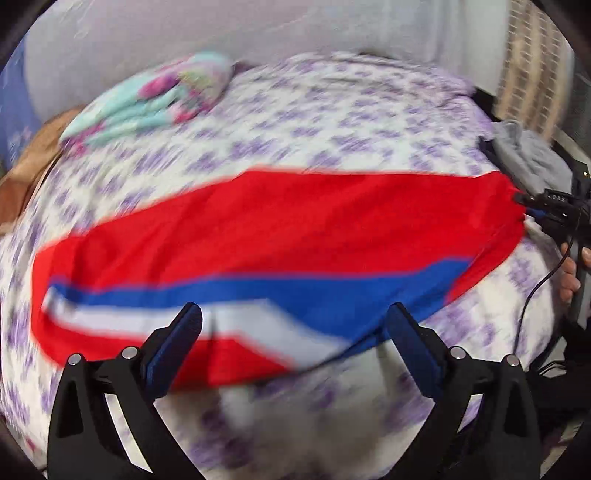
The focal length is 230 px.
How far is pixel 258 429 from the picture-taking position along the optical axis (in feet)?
0.313

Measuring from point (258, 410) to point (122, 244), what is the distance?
0.169m

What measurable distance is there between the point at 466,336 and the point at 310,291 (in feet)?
0.442

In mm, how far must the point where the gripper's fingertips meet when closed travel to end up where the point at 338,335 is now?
37

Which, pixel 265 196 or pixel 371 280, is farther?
pixel 265 196

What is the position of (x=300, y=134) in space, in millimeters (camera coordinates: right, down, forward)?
(12, -176, 342)

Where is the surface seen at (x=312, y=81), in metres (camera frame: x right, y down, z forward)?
(0.059, -0.502, 0.577)

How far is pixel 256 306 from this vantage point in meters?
0.142

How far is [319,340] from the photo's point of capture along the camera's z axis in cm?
13.2

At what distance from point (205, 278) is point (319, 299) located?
0.080 metres

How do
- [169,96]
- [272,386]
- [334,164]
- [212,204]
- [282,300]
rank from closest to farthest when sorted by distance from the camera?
1. [272,386]
2. [282,300]
3. [212,204]
4. [334,164]
5. [169,96]

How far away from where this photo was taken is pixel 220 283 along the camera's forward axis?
14.8 cm

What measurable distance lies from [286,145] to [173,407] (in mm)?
334

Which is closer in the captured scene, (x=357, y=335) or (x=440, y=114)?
(x=357, y=335)

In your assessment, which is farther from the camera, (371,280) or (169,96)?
(169,96)

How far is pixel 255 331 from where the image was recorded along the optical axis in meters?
0.132

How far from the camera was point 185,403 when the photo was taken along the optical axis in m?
0.098

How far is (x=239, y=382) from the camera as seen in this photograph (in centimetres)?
11.3

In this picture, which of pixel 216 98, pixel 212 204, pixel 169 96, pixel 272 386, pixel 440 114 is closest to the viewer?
pixel 272 386

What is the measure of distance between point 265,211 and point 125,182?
0.740 feet

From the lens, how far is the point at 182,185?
225 millimetres

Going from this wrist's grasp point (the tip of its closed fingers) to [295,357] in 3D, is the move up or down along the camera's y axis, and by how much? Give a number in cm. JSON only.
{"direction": "down", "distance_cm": 3.4}

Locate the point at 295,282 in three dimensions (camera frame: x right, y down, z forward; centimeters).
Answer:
(0.1, 2.7, 15.5)

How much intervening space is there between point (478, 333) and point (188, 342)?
8.18 inches

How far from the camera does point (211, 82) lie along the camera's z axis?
37.3cm

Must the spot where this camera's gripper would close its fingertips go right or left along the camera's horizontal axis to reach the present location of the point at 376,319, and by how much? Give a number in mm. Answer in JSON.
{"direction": "right", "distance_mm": 56}

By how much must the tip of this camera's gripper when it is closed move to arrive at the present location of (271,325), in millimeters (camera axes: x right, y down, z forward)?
(-13, 17, 5)
